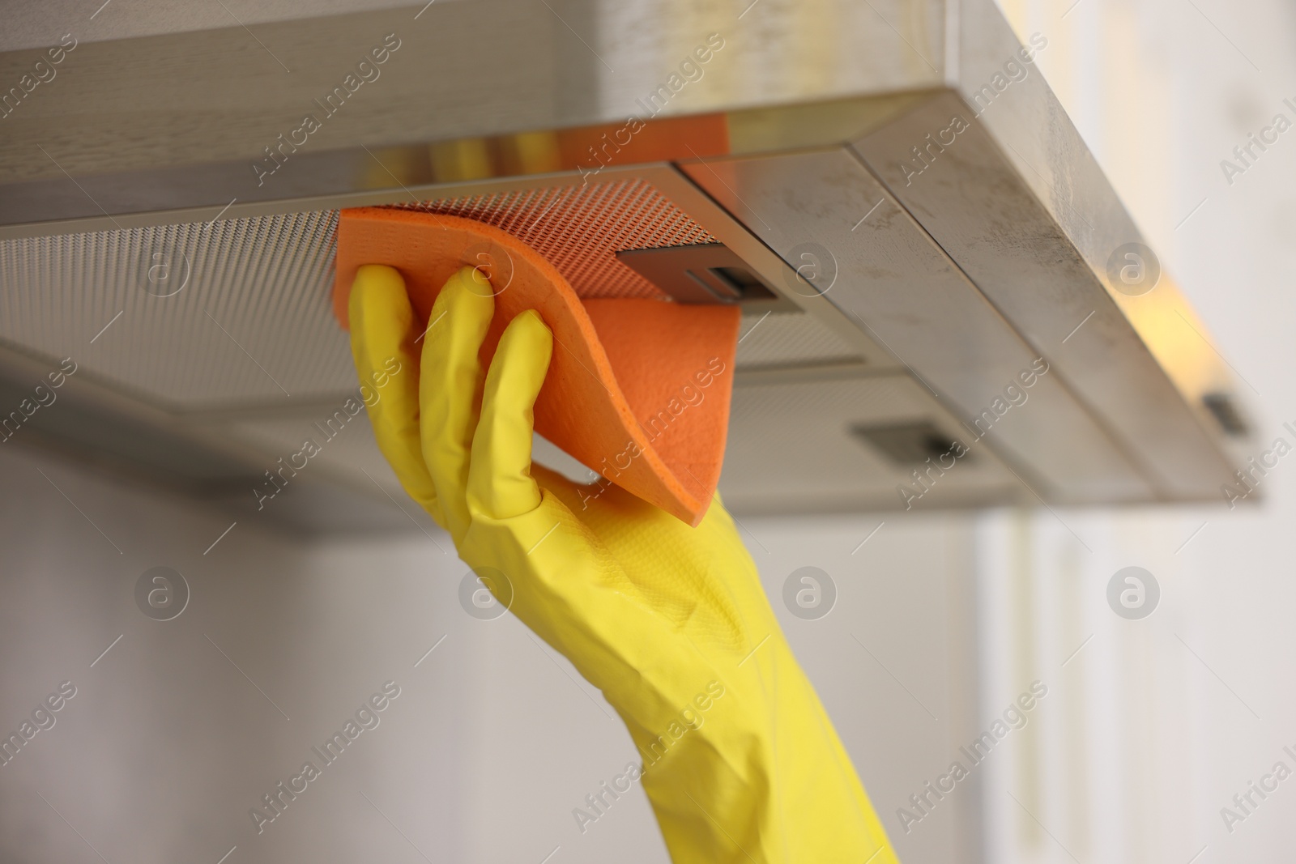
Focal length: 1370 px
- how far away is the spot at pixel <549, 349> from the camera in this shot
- Its depth is about 41.0 cm.
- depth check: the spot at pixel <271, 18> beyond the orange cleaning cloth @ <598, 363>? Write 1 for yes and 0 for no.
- 0
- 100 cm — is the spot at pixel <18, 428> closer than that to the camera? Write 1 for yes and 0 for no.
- 1
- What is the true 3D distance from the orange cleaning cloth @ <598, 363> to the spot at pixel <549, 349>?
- It's about 2.1 cm.
